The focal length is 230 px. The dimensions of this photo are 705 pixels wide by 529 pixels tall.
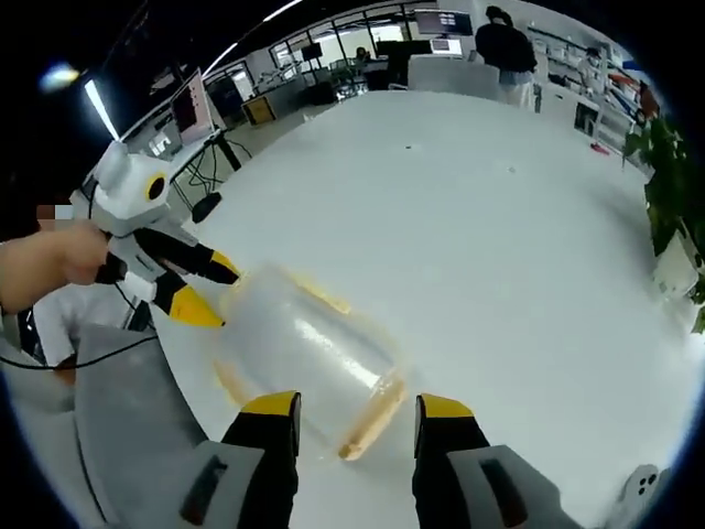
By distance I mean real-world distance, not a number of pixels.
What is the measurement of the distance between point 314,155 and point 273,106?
451.2 cm

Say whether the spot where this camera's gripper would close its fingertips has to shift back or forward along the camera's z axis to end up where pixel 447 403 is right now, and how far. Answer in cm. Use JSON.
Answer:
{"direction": "back", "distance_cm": 4.0}

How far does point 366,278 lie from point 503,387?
0.187 metres

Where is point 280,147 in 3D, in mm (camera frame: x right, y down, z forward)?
(-223, -409, 593)

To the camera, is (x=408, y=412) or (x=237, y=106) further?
(x=237, y=106)

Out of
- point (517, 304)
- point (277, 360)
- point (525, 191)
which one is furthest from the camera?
point (525, 191)

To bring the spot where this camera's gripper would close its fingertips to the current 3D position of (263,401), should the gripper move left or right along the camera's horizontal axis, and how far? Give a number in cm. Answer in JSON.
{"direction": "left", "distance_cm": 5.3}

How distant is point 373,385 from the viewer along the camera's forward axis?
0.654ft

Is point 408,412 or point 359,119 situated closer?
point 408,412

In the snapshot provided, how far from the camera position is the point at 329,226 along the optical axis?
0.326 meters

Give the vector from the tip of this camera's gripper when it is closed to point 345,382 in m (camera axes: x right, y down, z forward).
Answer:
(-0.020, 0.041, 0.079)

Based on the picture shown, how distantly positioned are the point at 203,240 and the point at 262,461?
49.6cm

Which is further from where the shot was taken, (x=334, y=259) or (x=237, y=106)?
(x=237, y=106)

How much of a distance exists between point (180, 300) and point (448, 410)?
19.4cm

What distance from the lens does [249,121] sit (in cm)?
371.6

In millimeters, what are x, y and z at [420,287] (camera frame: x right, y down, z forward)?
(70, 5, 240)

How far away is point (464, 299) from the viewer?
0.220 metres

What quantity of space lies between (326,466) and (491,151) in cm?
55.5

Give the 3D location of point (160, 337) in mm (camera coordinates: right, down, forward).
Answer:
(-358, 103, 310)

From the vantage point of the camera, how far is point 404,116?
0.515 meters

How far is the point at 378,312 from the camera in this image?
0.780 ft

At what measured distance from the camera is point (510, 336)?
0.607 ft

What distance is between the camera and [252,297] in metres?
0.293

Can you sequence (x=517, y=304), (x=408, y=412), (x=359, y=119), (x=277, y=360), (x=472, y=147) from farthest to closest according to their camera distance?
(x=359, y=119) → (x=472, y=147) → (x=277, y=360) → (x=517, y=304) → (x=408, y=412)

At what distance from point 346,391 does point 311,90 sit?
5.229 metres

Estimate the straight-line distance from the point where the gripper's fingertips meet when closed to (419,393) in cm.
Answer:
8.6

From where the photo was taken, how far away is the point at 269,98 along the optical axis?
3203 mm
